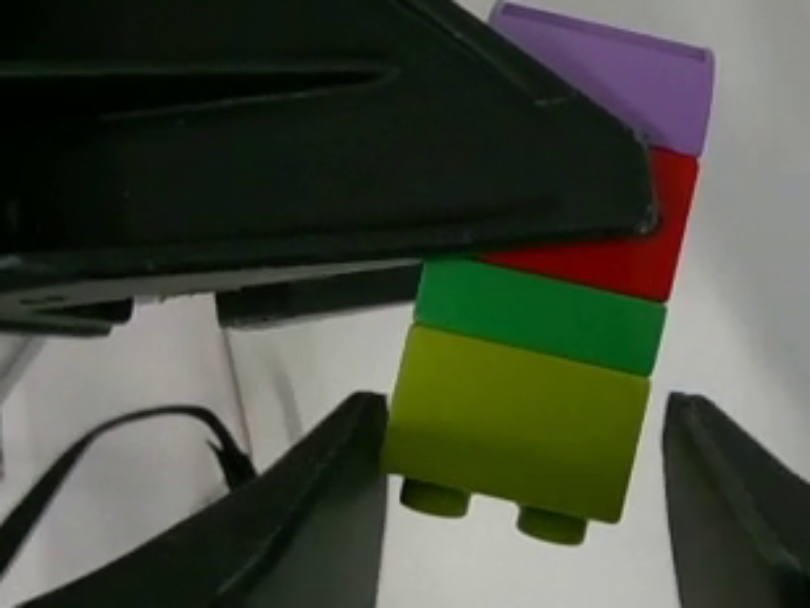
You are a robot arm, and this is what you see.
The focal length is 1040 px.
I'm trying to figure out the layout here. Is the purple brick at (645, 80) on the left or the right of the yellow-green brick at (516, 425) in the photo?
right
Is the measured width of the yellow-green brick at (516, 425) above 0.03 meters? Write 1 for yes and 0 for no.
0
Vertical direction only, in the image: which way is the yellow-green brick at (516, 425) from the purple brick at (645, 80), up or down?
down
For moving the dark green brick at (469, 298) to the purple brick at (645, 80), state the direction in the image: up or down.
up
